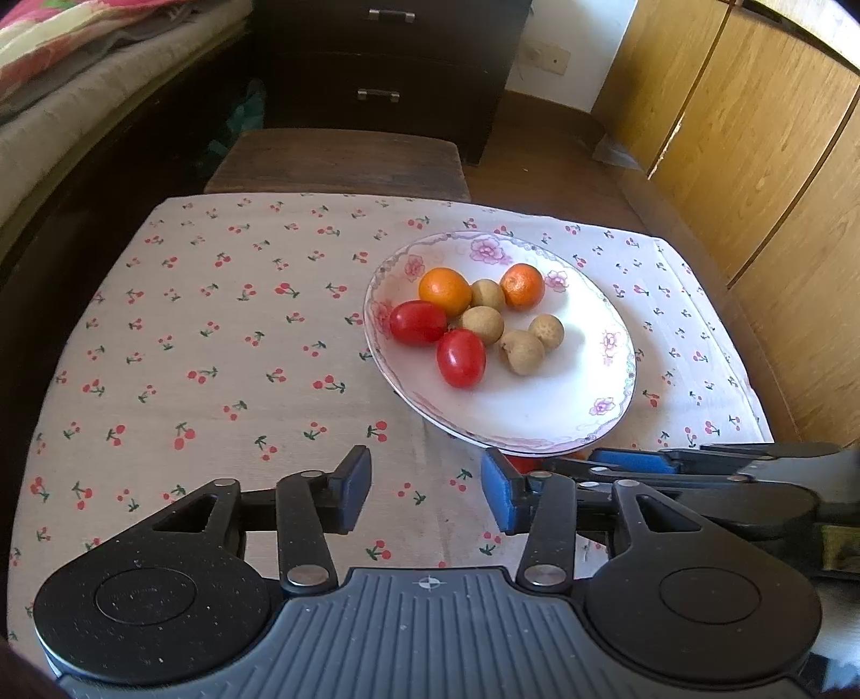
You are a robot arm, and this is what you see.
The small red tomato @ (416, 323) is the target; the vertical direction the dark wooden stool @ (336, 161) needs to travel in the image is down.
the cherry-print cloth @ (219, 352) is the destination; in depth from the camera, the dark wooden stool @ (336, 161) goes closer
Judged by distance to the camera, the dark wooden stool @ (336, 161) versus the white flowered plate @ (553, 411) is farther.
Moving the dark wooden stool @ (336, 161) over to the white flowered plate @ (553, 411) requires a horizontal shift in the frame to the right.
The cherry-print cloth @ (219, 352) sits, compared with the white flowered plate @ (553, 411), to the left in the photo.
